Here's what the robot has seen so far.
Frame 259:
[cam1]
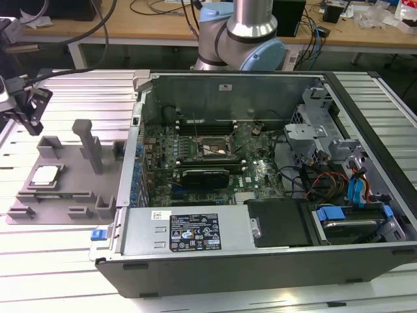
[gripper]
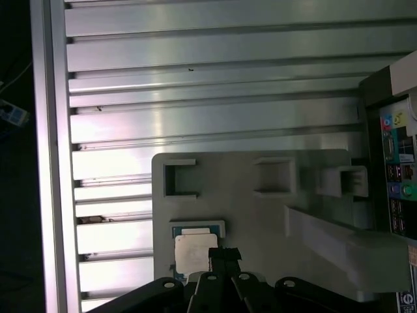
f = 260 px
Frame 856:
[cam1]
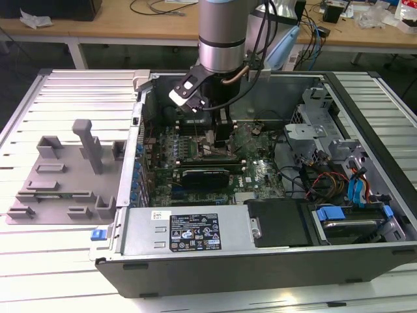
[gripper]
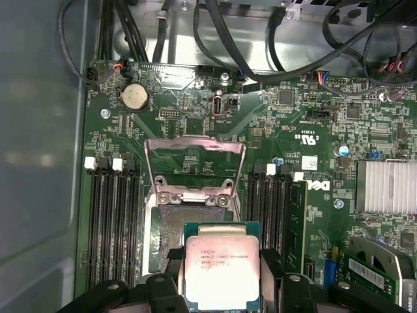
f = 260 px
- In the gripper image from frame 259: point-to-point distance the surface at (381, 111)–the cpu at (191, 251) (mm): 245
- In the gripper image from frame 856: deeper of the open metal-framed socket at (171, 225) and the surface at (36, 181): open metal-framed socket at (171, 225)
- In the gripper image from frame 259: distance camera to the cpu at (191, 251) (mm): 257
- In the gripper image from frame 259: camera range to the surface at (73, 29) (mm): 283
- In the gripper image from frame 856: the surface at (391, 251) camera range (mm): 154
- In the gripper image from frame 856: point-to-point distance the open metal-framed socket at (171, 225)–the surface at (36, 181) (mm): 99
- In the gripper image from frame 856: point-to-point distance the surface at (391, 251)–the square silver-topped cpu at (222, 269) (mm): 103
